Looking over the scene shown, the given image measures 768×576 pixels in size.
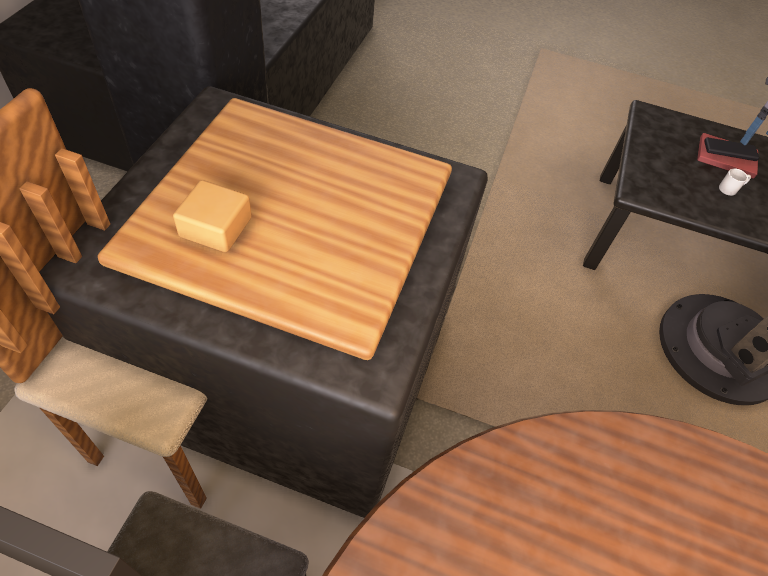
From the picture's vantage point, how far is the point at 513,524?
113.3cm

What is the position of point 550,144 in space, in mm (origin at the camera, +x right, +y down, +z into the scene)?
(829, -715, 2971)

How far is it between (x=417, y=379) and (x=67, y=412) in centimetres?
84.2

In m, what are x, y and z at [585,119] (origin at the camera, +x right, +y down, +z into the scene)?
(1.052, -0.880, 3.115)

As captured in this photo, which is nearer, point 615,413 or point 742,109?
point 615,413

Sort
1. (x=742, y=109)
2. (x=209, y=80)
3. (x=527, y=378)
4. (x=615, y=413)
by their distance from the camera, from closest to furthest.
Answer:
(x=615, y=413), (x=209, y=80), (x=527, y=378), (x=742, y=109)

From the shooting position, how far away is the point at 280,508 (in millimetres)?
1838

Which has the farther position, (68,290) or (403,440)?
(403,440)

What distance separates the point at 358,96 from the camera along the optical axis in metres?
3.081

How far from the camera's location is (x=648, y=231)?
267.5 centimetres

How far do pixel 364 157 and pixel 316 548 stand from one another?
1152mm

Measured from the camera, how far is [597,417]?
50.40 inches

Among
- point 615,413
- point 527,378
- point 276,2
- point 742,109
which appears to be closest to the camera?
point 615,413

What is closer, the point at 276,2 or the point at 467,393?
the point at 467,393

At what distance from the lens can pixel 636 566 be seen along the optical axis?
110.8cm

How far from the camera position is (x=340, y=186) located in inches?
60.54

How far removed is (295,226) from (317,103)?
1.715m

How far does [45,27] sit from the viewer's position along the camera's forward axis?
232.5 cm

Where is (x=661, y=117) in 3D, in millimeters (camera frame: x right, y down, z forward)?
(1157, -711, 2486)

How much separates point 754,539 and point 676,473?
17.3 centimetres

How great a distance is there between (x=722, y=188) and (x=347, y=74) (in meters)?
1.905

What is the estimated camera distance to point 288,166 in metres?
1.564

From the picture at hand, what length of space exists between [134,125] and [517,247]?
1573mm
